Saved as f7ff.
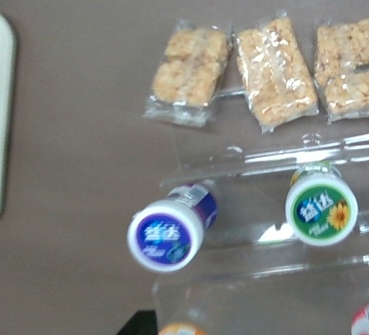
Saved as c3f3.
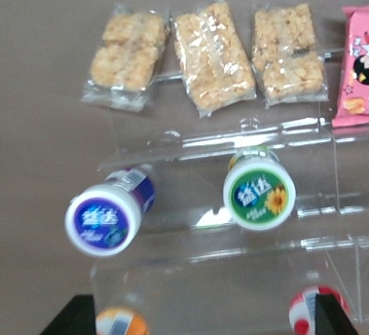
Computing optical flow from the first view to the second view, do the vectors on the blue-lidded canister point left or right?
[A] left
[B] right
[A] left
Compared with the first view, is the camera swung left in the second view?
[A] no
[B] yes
[A] no
